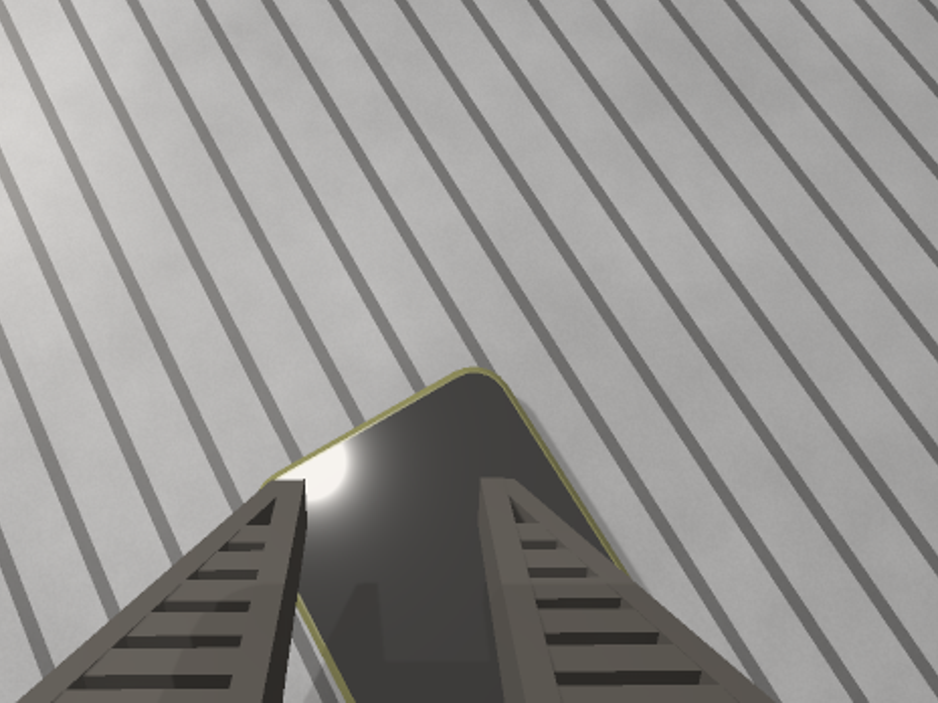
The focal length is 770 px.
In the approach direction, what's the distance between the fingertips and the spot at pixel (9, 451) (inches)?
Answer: 3.2
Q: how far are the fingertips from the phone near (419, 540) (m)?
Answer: 0.082
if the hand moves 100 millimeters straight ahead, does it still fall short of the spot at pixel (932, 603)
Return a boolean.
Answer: false
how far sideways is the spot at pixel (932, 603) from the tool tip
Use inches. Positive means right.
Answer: 5.2
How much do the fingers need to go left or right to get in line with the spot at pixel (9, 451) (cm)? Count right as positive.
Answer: -9.6
